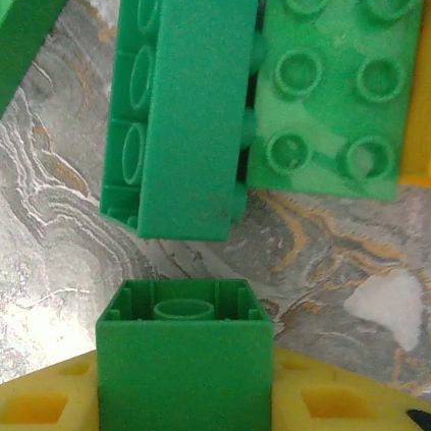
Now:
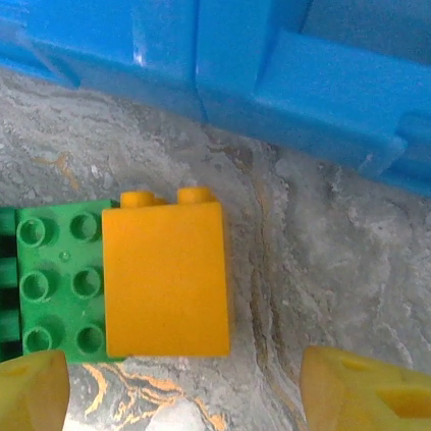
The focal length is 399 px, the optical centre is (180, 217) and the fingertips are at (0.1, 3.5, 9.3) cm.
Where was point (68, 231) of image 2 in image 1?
out of view
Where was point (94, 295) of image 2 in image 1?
[392, 98]
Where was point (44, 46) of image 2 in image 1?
out of view
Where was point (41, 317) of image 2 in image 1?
[296, 119]
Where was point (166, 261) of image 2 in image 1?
out of view
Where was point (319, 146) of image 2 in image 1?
out of view
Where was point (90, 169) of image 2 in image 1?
out of view
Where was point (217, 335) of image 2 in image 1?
out of view
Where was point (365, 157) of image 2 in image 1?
out of view
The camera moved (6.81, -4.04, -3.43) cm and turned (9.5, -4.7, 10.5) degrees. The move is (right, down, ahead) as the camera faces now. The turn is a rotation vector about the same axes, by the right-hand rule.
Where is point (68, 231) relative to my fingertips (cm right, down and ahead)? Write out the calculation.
Same point in image 1: out of view, so can't triangulate
Depth by eye ≈ 11.5 cm
Right of the camera = (x − centre x) × depth / focal length = (68 − 180) × 11.5 / 399 = -3.2 cm
Down from the camera = (y − centre y) × depth / focal length = (231 − 217) × 11.5 / 399 = 0.4 cm
Offset = (right, down, depth) − fingertips = (-3.2, 0.4, 11.5) − (0.1, 3.5, 9.3) = (-3.3, -3.1, 2.2) cm
Between the fingers? no
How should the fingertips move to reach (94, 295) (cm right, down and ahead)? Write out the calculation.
Same point in image 1: (392, 98)
Lens distortion: small
Without the rotation = (392, 98) rotated by (-9.5, 4.7, -10.5) degrees = (406, 124)
Disparity in x = 406 − 94 = 312 px
Pixels from centre = 406 − 180 = 226 px
Depth = (focal length × move right − pixels from centre × move ahead) / disparity = (399 × 6.81 − 226 × (-3.43)) / 312 = (2717.19 − (-775.18)) / 312 = 3492.37 / 312 = 11.2 cm
Right of the camera = (x − centre x) × depth / focal length = (94 − 180) × 11.2 / 399 = -2.4 cm
Down from the camera = (y − centre y) × depth / focal length = (295 − 217) × 11.2 / 399 = 2.2 cm
Offset = (right, down, depth) − fingertips = (-2.4, 2.2, 11.2) − (0.1, 3.5, 9.3) = (-2.5, -1.3, 1.9) cm
Between the fingers? no
